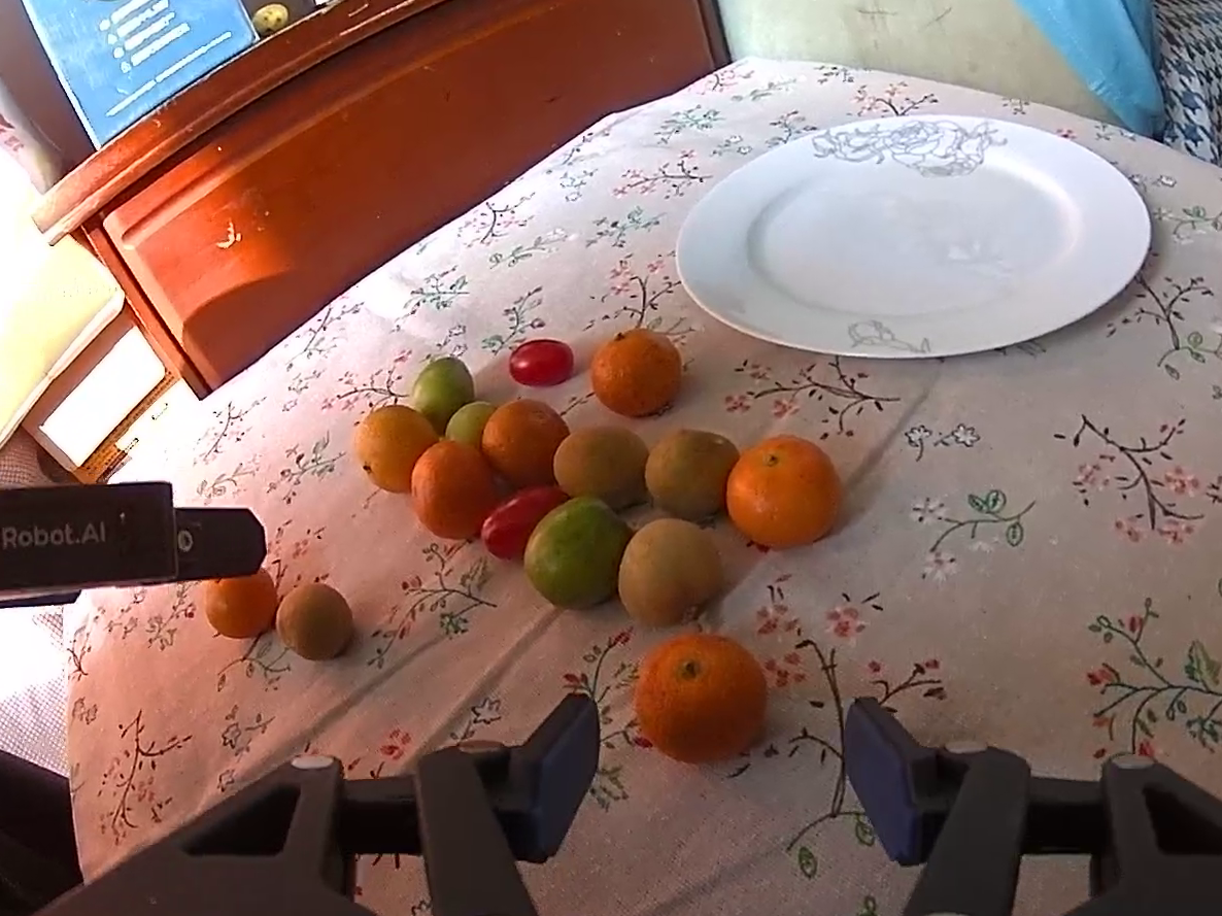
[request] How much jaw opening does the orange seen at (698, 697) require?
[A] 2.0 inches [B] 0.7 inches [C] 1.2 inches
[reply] [C]
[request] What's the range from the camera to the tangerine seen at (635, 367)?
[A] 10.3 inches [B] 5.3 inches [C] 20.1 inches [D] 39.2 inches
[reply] [A]
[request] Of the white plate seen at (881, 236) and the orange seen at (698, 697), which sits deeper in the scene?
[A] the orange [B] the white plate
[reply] [B]
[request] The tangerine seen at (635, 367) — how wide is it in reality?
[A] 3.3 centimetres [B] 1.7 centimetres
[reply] [A]
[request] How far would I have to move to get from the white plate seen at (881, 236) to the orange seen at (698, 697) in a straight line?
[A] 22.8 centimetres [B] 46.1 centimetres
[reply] [A]
